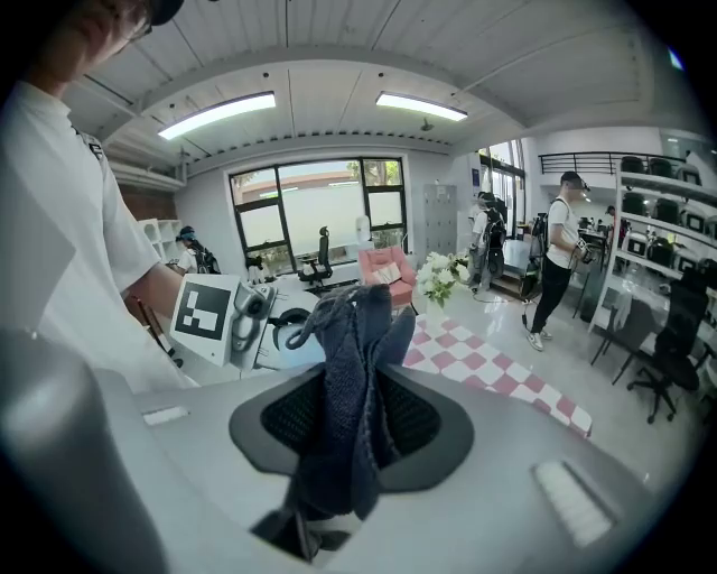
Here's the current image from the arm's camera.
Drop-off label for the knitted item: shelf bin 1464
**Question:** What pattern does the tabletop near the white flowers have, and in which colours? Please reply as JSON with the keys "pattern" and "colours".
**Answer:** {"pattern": "checkered", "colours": ["pink", "white"]}

**Question:** Point [267, 279] is how far from the camera? Tell me briefly.
**Answer:** 2.99 m or so.

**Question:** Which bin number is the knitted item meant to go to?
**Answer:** Shelf bin 1464

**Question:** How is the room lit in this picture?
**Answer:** It is brightly lit by long ceiling lights, with daylight also coming in through the windows.

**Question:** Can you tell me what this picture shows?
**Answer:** A wide fisheye view from a gripper holding a dark knitted cloth item in a bright white room, with people, shelves, chairs and a table nearby.

